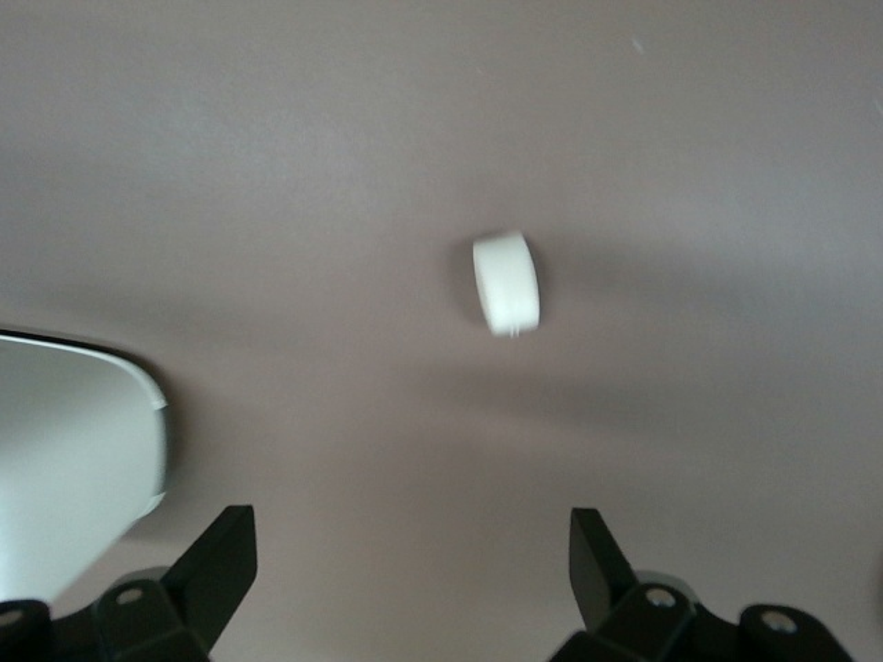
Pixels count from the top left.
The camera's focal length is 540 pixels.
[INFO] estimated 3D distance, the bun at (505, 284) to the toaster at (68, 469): 0.29 meters
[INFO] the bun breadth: 0.04 meters
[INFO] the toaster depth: 0.32 meters
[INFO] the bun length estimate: 0.07 meters
